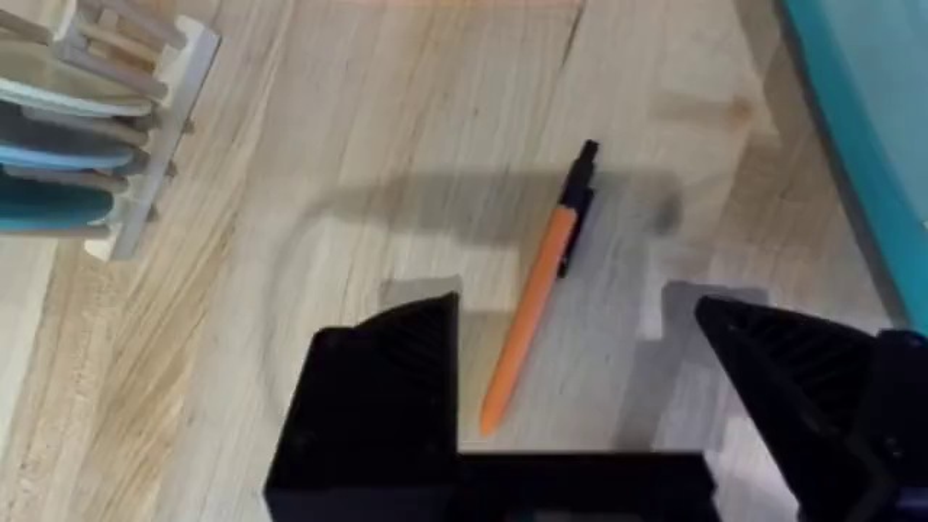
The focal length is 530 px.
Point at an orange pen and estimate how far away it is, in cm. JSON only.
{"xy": [548, 268], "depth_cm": 24.6}
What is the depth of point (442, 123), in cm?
25.8
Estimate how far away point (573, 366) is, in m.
0.25
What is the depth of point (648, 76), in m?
0.25
